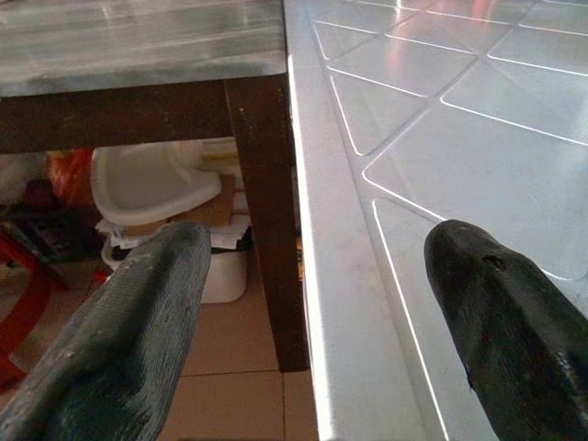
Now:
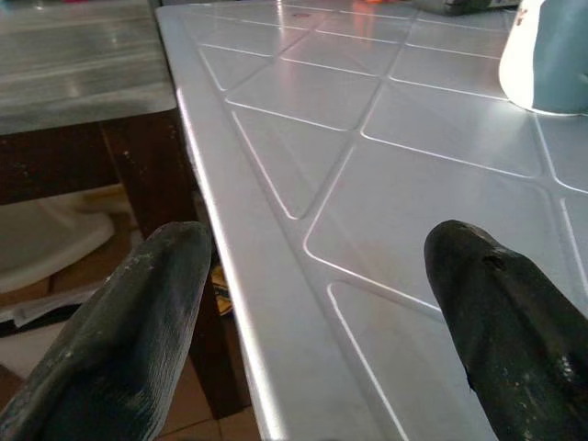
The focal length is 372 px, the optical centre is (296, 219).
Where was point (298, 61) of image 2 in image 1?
[400, 38]
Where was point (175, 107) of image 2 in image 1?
[285, 71]
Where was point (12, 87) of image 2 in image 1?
[167, 49]
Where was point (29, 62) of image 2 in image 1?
[180, 32]
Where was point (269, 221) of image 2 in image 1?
[339, 155]
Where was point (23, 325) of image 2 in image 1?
hidden
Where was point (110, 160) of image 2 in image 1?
[228, 113]
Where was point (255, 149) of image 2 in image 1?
[342, 104]
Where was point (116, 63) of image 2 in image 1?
[243, 34]
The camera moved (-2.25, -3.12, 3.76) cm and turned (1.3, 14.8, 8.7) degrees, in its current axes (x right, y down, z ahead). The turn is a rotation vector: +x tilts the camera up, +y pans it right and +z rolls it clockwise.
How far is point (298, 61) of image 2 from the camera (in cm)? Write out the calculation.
Same point in image 1: (400, 38)
Lens distortion: small
With the camera's turn undone = (400, 38) rotated by (-1.3, -14.8, -8.7) degrees = (275, 47)
Disparity in x = 275 - 298 = -23 px
Pixels from centre = 275 - 296 = -21 px
Depth = (focal length * move right - pixels from centre * move ahead) / disparity = (372 * (-2.25) - (-21) * 3.76) / (-23) = (-837 - (-78.96)) / (-23) = -758.04 / (-23) = 33.0 cm
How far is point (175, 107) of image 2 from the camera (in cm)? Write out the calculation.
Same point in image 1: (285, 71)
Lens distortion: small
With the camera's turn undone = (285, 71) rotated by (-1.3, -14.8, -8.7) degrees = (164, 85)
Disparity in y = 85 - 107 = -22 px
Pixels from centre = 85 - 219 = -134 px
Depth = (focal length * move down - pixels from centre * move ahead) / disparity = (372 * (-3.12) - (-134) * 3.76) / (-22) = (-1160.64 - (-503.84)) / (-22) = -656.8 / (-22) = 29.9 cm
